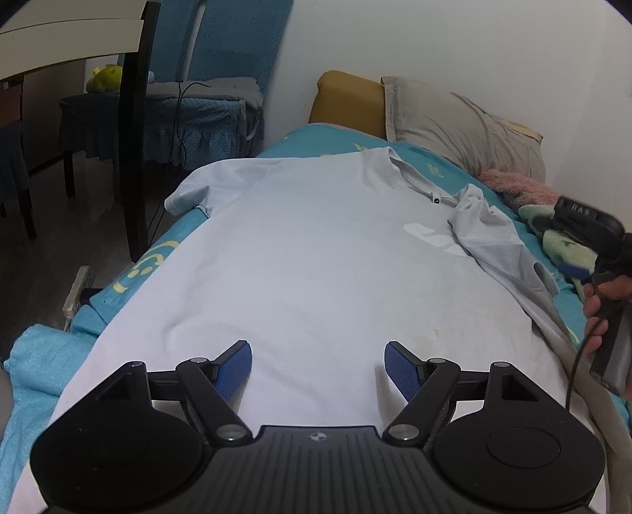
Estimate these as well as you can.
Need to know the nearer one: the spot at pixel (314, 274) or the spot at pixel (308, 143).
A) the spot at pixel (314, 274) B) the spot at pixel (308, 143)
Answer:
A) the spot at pixel (314, 274)
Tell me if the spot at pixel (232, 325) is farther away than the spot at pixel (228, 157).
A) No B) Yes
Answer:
A) No
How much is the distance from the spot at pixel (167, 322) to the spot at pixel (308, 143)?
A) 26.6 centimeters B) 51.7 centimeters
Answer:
B) 51.7 centimeters
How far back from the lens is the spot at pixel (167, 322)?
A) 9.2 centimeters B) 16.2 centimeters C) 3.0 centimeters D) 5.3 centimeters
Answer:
B) 16.2 centimeters
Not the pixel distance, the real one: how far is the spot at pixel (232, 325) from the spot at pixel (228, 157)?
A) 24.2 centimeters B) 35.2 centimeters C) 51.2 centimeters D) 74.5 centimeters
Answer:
D) 74.5 centimeters
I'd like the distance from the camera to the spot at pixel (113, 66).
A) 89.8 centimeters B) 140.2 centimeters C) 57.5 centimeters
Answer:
C) 57.5 centimeters
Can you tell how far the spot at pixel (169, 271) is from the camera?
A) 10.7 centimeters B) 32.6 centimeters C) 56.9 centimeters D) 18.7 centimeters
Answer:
D) 18.7 centimeters
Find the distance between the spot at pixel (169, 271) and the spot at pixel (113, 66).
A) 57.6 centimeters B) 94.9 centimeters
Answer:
B) 94.9 centimeters
